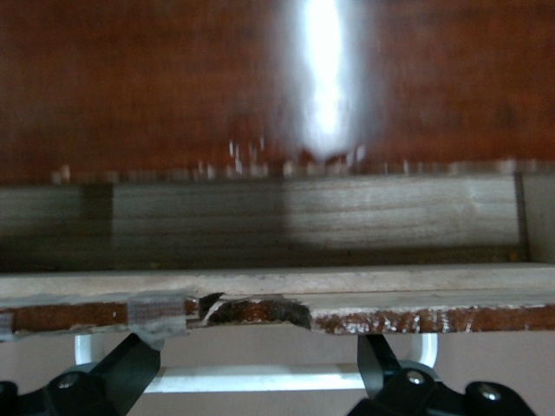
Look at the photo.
Prompt: What depth does the camera see the surface at <64, 395> at?
Response: About 9.6 cm.

Prompt: I'm trying to tell which is farther from the camera, the surface at <200, 67> or the surface at <468, 247>.
Response: I'd go with the surface at <468, 247>.

Prompt: The white U-shaped handle at <261, 379> vs the surface at <398, 151>: is the first one nearer the camera? (Y/N)
Response: N

Prompt: What's the length of the vector from the white U-shaped handle at <261, 379> to the surface at <52, 228>?
Response: Around 14.2 cm, point to point.

Prompt: Checking: how far is the surface at <540, 376> from my camera right now?
Response: The depth is 29.5 cm.

Prompt: How far is the surface at <64, 395> to the surface at <297, 403>?
Response: I'd say 23.9 cm.

Prompt: Estimate depth: the surface at <297, 403>.
Response: Somewhere near 29.1 cm.

